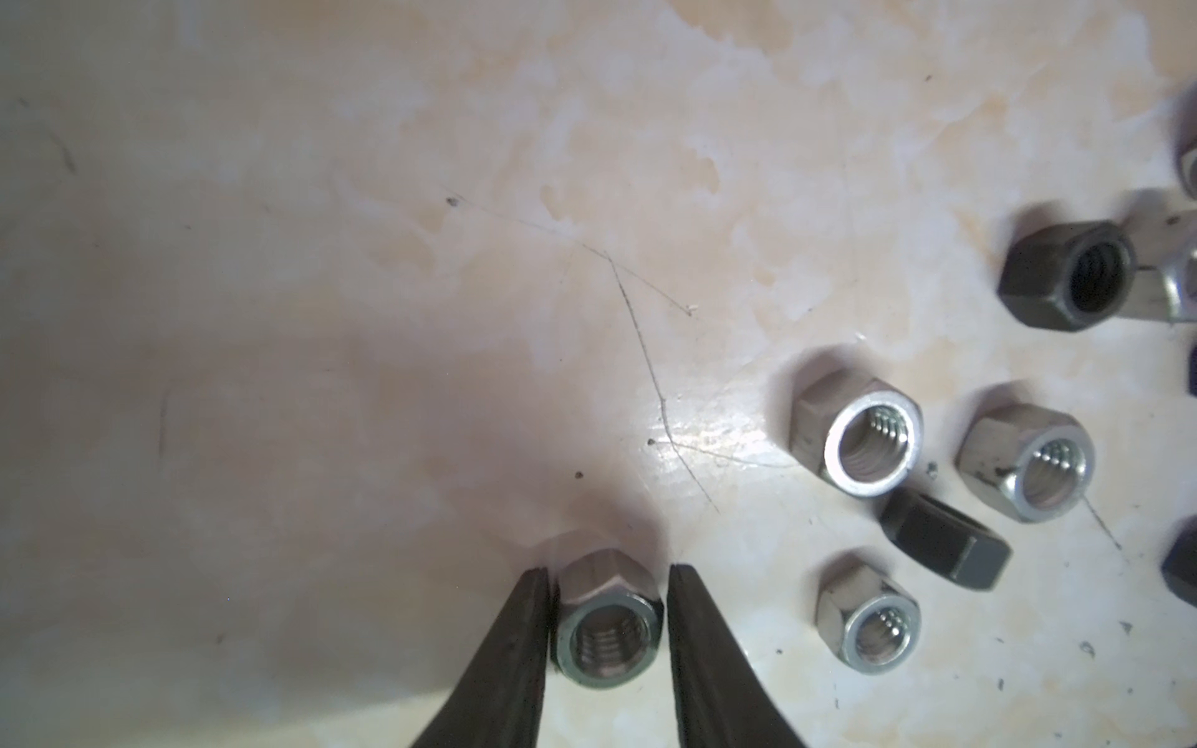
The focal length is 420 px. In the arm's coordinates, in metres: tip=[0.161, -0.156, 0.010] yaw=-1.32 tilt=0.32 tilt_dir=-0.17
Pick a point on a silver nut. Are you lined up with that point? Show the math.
Silver nut: at (605, 632)
Going straight down, the gripper lands at: (600, 598)
Offset right in the picture ≈ 0.001 m
Offset up in the picture ≈ -0.011 m
Picture right, in the arm's axes = (cos(yaw), sin(yaw)) = (cos(-1.32), sin(-1.32)) = (0.248, -0.969)
Picture up, in the arm's axes = (-sin(yaw), cos(yaw)) = (0.969, 0.248)
Move = offset right × picture right + offset up × picture up = 0.001 × (0.248, -0.969) + (-0.011) × (0.969, 0.248) = (-0.010, -0.004) m
New position = tip + move = (0.161, -0.156) + (-0.010, -0.004) = (0.151, -0.160) m
Length of the move = √((-0.010)² + (-0.004)²) = 0.011 m
Lined up (within 0.02 m)? 0.011 < 0.02, so yes
